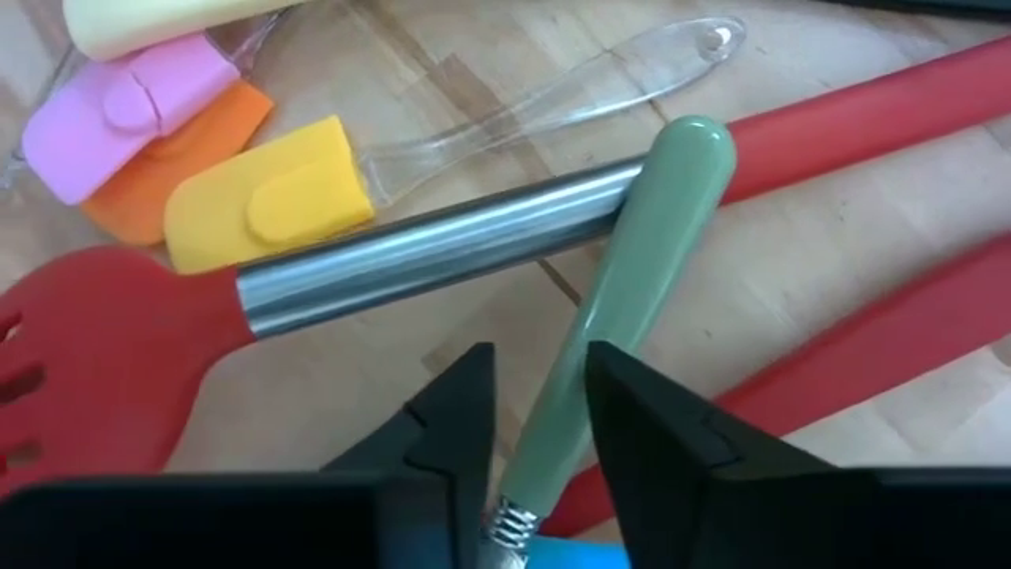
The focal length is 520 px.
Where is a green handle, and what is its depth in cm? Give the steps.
Pixel: (680, 187)
Endpoints: (511, 500), (713, 122)
Size in pixels = sqrt((713 - 511)^2 + (500 - 122)^2) = 429 px
True size: about 9.7 cm
Depth = focal length * true size / size in pixels = 520 * 9.7 / 429 = 11.8 cm
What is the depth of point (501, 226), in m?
0.123
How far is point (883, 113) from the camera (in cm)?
13.1
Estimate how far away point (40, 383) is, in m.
0.123
